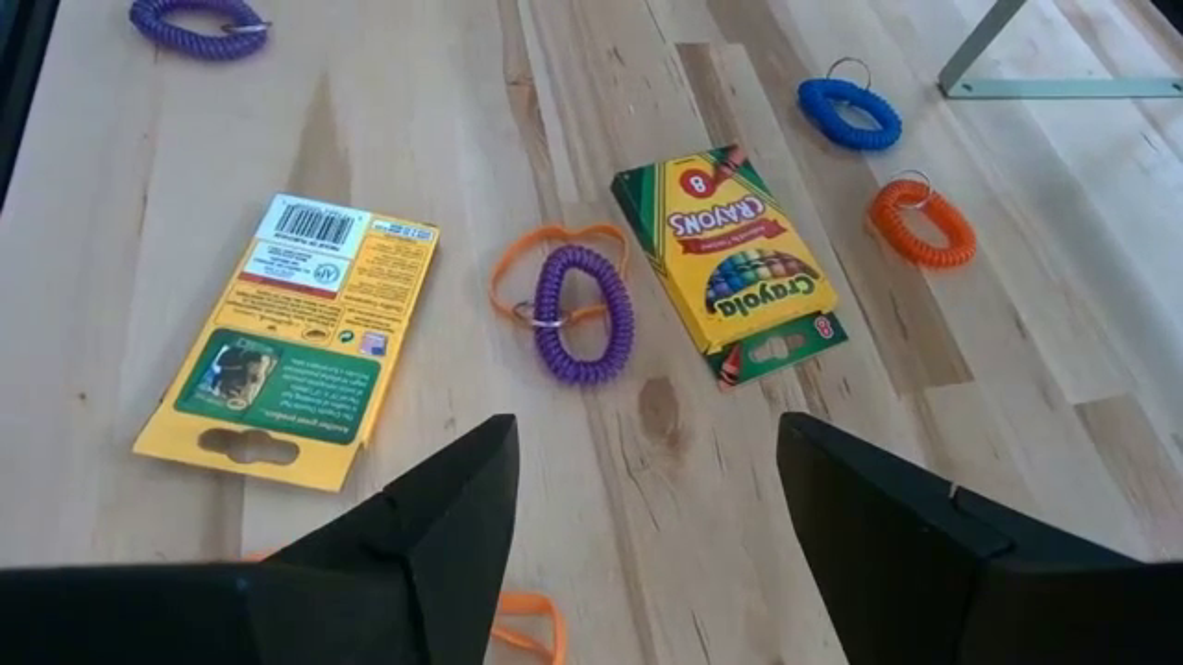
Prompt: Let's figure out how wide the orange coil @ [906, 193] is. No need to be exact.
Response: 56 mm

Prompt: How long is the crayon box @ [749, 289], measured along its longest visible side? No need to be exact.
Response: 111 mm

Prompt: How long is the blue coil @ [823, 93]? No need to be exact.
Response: 61 mm

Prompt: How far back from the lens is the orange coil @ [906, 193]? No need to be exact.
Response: 314 mm

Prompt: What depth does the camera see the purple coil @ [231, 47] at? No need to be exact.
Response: 288 mm

